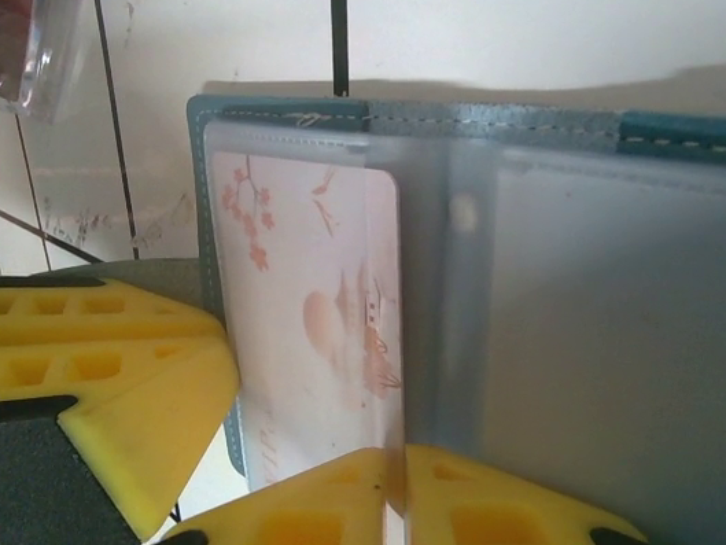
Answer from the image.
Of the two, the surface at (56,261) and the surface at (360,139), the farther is the surface at (56,261).
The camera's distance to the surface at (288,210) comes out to 9.7 centimetres.
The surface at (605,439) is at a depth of 6.9 centimetres.
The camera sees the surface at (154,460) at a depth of 10.9 centimetres.
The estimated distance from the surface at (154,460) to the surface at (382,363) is 5.5 centimetres.
